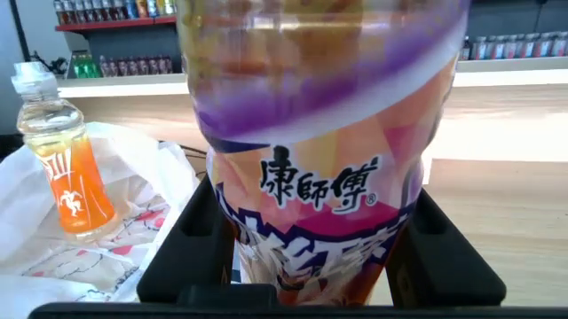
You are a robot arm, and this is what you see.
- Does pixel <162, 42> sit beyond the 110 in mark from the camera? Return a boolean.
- False
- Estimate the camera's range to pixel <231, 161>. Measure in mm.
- 68 mm.
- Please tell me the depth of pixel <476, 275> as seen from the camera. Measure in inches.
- Depth: 2.7 in.
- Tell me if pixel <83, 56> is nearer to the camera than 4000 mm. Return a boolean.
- True
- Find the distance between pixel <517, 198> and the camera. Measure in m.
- Estimated at 0.377 m.
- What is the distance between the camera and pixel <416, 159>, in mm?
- That's 69 mm.
